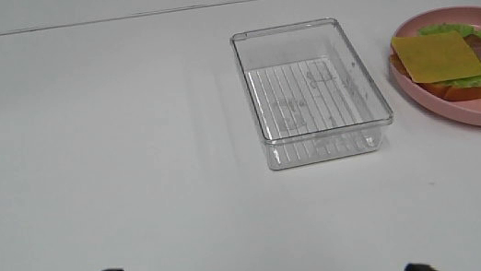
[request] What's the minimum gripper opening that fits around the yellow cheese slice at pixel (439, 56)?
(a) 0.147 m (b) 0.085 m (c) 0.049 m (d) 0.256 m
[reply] b
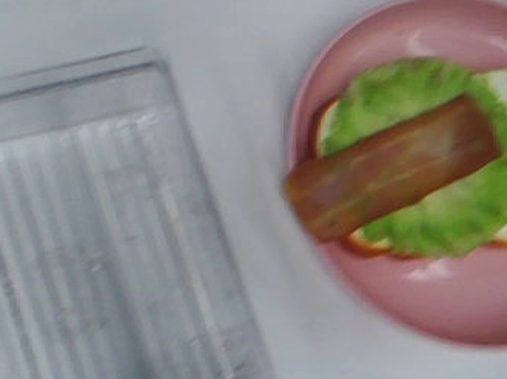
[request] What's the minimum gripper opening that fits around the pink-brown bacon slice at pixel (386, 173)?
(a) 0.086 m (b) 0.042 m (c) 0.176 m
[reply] b
